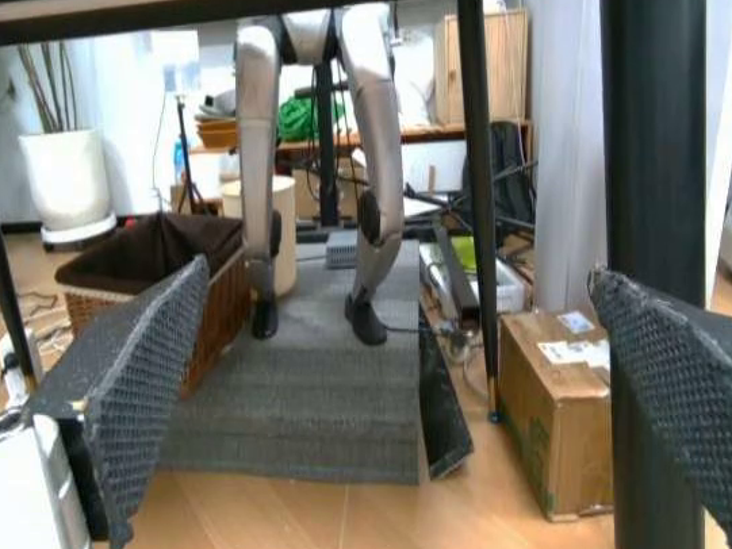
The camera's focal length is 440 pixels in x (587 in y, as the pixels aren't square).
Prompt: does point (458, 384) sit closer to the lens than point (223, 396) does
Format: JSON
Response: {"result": false}

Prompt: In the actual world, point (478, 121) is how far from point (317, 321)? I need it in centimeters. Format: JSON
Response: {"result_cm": 66}

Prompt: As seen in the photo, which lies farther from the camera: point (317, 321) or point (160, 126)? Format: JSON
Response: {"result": "point (160, 126)"}

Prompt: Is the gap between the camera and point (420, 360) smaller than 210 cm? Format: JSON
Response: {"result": true}

